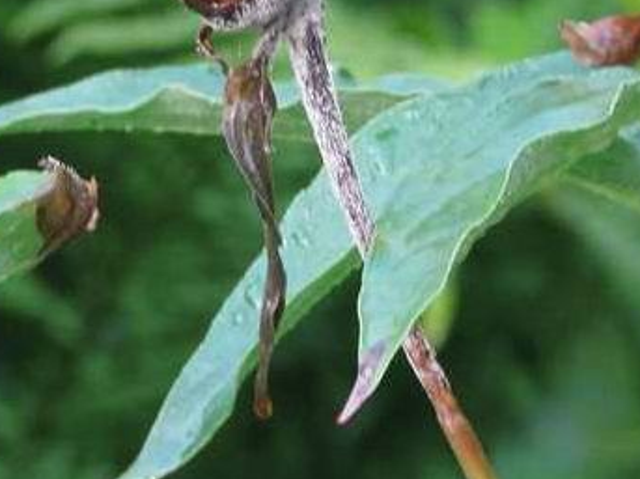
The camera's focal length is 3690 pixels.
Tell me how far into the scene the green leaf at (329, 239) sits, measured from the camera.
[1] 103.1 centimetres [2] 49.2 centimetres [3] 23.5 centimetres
2
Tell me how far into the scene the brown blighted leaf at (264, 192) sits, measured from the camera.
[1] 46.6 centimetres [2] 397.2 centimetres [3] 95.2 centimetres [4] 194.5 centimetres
1
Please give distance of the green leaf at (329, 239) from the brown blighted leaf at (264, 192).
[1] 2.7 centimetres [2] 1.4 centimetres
1
